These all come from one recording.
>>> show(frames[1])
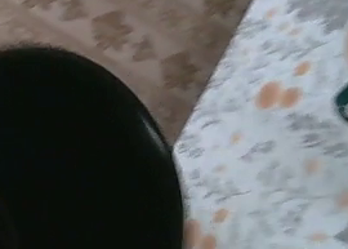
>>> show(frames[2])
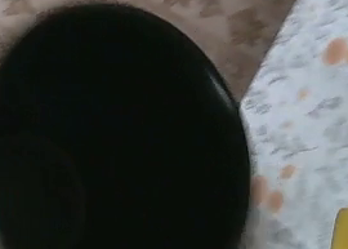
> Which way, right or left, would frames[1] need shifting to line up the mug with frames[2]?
right
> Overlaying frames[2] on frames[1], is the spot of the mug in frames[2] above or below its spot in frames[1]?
above
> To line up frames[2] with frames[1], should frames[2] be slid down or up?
down
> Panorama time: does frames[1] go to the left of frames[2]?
no
